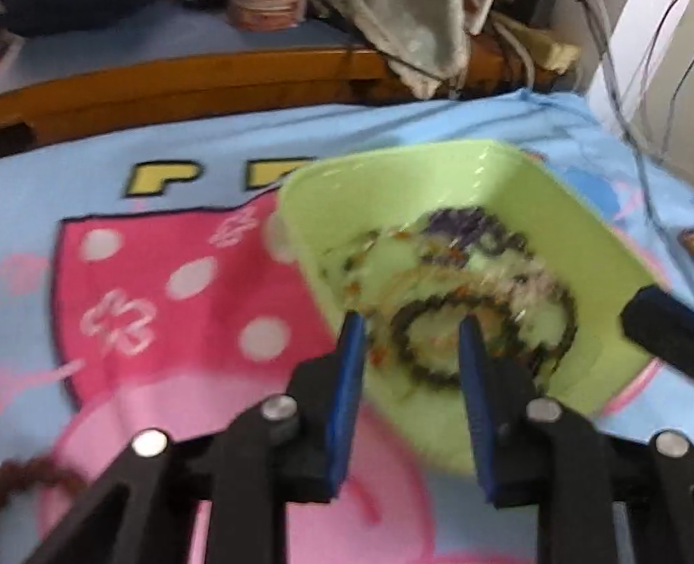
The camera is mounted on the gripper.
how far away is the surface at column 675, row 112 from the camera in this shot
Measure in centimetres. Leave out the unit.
42.7
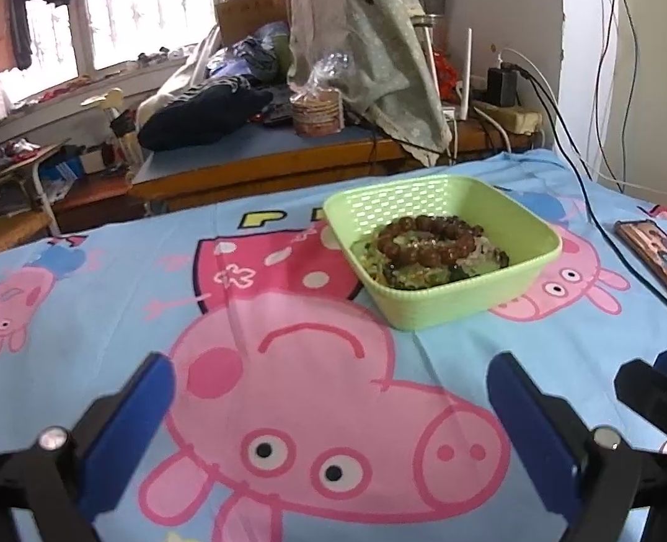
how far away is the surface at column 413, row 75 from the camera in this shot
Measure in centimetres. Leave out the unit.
47.7
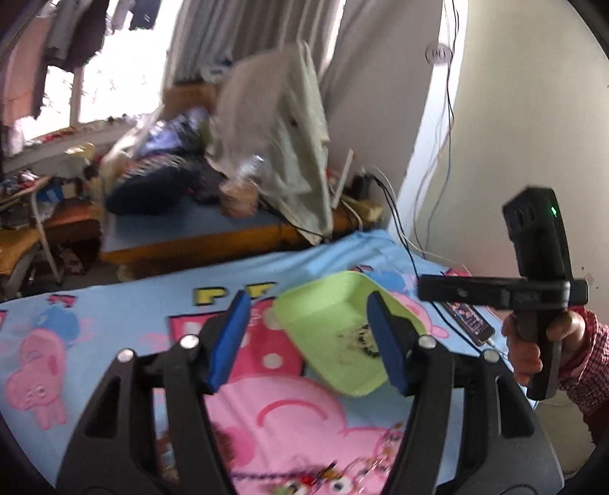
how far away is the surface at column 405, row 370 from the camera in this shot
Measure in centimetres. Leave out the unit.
6.7
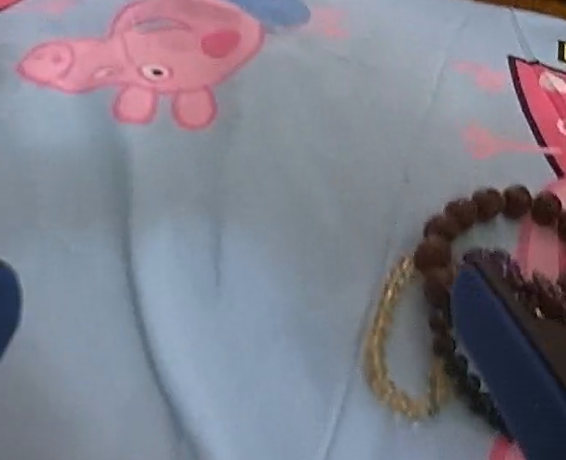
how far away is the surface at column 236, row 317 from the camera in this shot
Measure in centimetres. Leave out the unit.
21.0
